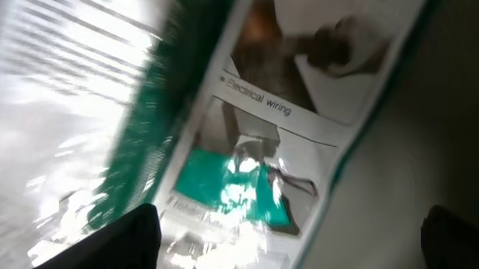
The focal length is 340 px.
Input: in gripper-cam coordinates, is the package an up move or a down move?
Output: up
Input: Work out how far left or right the package is from the claw. No need to be exact. Spell it out.
Output: left thirty-two millimetres
Input: What's the remaining forward stroke to the package? No need to be exact. Spell it out.
Output: forty-four millimetres
